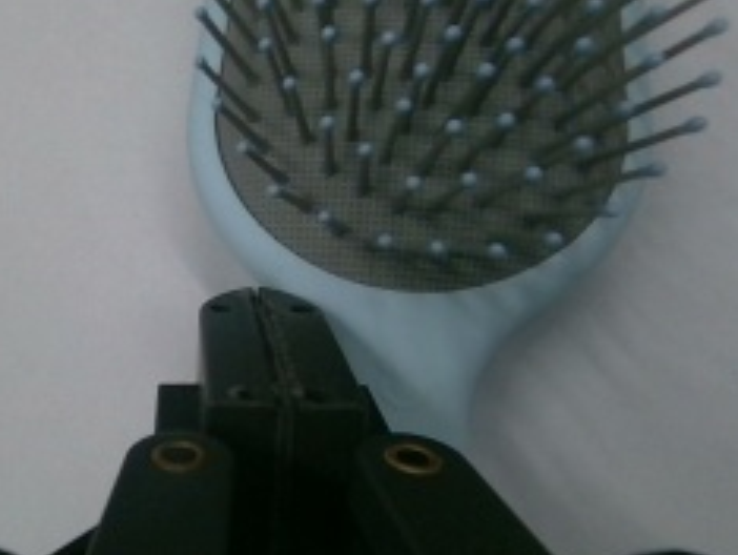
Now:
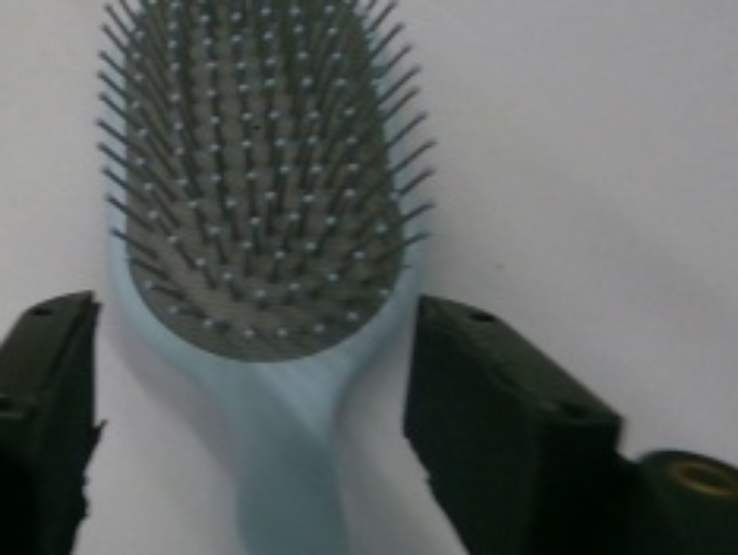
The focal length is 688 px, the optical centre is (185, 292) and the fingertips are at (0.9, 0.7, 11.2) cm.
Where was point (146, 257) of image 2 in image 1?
[244, 115]
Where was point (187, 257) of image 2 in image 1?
[303, 121]
